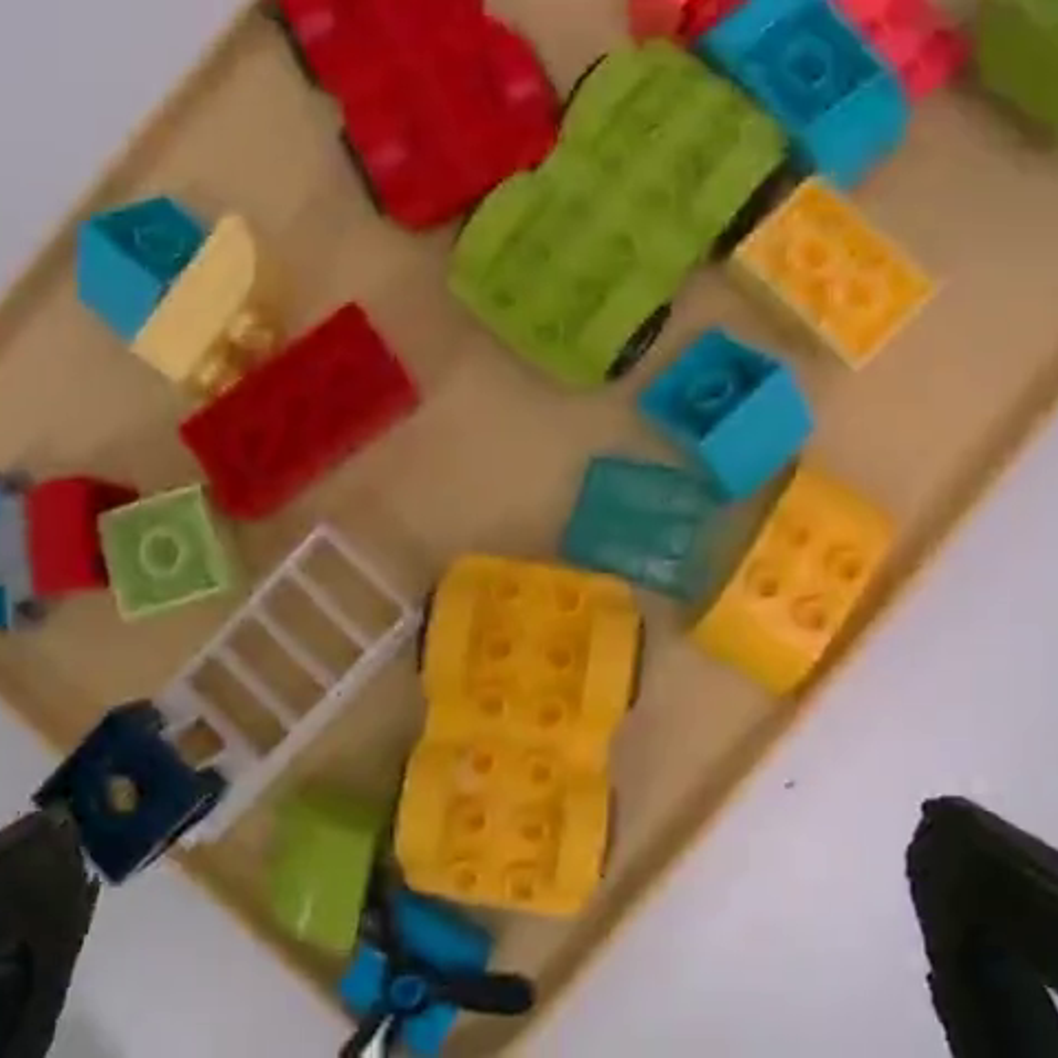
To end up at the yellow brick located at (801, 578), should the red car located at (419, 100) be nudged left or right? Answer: right
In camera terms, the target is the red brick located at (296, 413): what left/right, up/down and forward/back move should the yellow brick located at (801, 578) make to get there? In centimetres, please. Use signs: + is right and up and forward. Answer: [-14.3, 4.8, 1.4]
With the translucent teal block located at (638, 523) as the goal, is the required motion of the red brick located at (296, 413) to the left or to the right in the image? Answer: right
